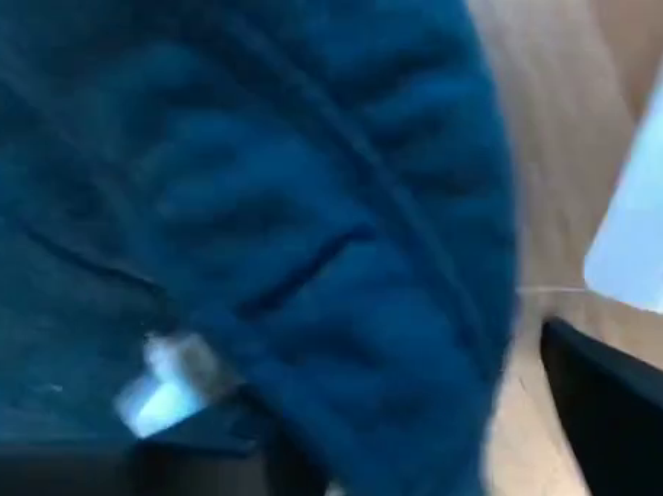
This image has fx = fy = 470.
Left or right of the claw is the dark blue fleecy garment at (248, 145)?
Left.

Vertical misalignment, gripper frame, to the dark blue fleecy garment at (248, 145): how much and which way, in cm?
4.5 centimeters up.

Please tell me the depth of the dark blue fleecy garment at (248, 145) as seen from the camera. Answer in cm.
9.1 centimeters.

